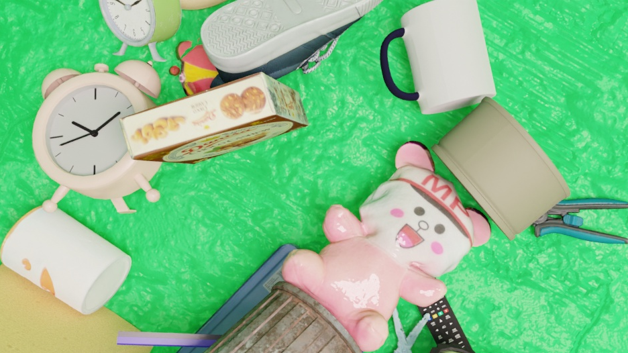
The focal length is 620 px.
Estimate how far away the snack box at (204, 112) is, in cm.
62.3
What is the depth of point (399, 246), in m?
0.581
